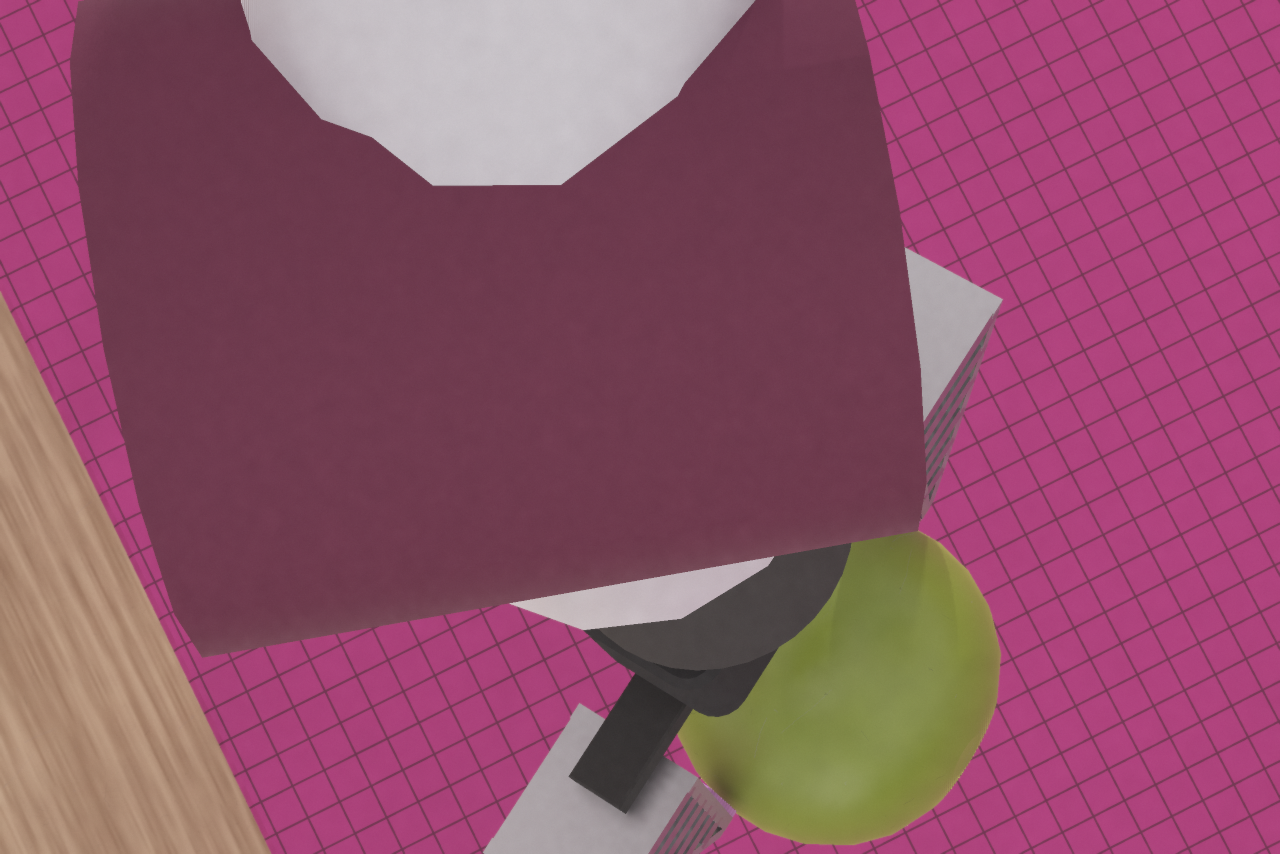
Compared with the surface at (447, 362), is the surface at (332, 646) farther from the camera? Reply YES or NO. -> YES
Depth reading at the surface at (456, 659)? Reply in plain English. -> Close to 900 mm.
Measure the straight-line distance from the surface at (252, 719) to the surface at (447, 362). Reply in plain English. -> About 538 mm, straight-line.
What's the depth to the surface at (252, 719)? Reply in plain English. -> Roughly 898 mm from the viewpoint.
